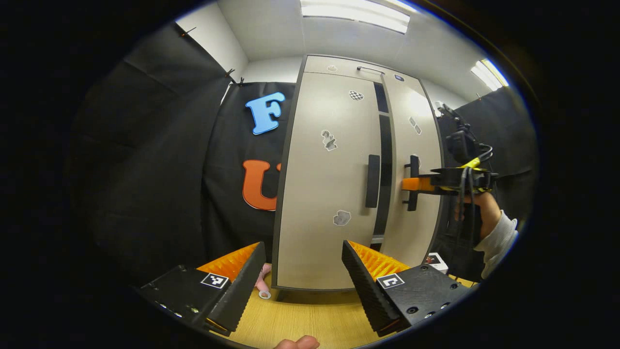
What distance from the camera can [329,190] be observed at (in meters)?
0.36

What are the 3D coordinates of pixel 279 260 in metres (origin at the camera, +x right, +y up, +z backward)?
(-0.074, -0.239, -0.340)

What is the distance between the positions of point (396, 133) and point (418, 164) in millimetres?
113

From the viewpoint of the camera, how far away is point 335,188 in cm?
36.1

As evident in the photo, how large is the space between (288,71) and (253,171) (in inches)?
45.13

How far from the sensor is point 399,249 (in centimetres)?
33.3

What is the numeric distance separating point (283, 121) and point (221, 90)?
498 mm

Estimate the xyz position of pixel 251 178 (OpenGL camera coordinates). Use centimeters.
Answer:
(-30.7, -0.4, -78.4)

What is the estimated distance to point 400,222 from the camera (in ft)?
1.11

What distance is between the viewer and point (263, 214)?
0.76 meters

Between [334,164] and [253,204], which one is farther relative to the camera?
[253,204]

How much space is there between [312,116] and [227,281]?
409 mm

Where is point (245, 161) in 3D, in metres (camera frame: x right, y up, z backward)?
(-0.347, 0.098, -0.793)

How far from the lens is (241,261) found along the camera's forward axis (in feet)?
0.32

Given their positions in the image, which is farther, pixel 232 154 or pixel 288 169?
pixel 232 154

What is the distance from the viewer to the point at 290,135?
0.37 meters

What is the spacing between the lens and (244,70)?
114.8 centimetres

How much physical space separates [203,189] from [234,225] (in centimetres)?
28.8

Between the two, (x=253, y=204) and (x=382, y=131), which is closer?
(x=382, y=131)

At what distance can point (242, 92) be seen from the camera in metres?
0.85

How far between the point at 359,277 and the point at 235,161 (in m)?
0.84
